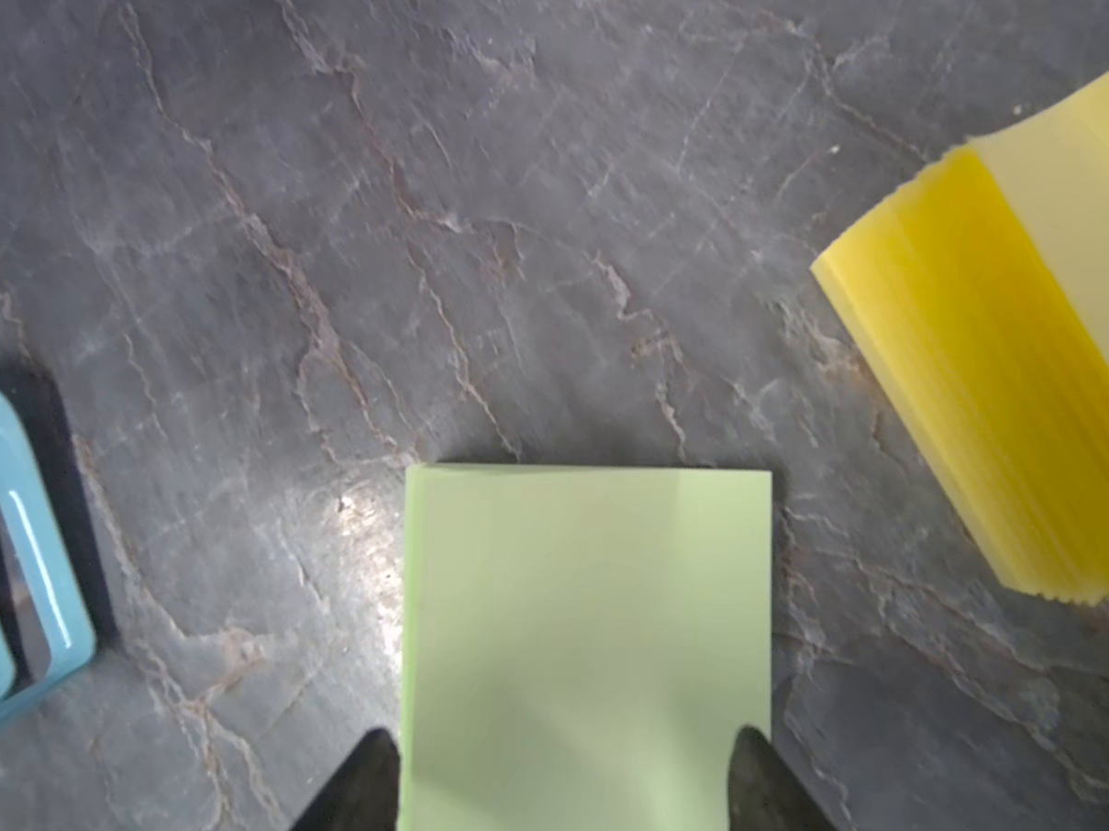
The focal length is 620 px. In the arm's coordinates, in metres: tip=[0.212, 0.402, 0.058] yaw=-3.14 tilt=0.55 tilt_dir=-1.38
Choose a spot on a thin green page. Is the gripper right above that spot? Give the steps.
Thin green page: pixel (524, 729)
Going straight down, the gripper lands at: (574, 704)
Gap right in the picture ~ -0.010 m
Gap up in the picture ~ -0.003 m
Picture right, in the arm's axes = (cos(yaw), sin(yaw)) = (cos(-3.14), sin(-3.14)) = (-1.000, -0.002)
Picture up, in the arm's axes = (-sin(yaw), cos(yaw)) = (0.002, -1.000)
Move = gap right * picture right + gap up * picture up = -0.010 * (-1.000, -0.002) + (-0.003) * (0.002, -1.000) = (0.010, 0.003) m
Goal = tip + move = (0.212, 0.402) + (0.010, 0.003) = (0.222, 0.405) m
Length of the move = sqrt(0.010**2 + 0.003**2) = 0.010 m
Lined up (within 0.02 m)? 0.010 < 0.02, so yes
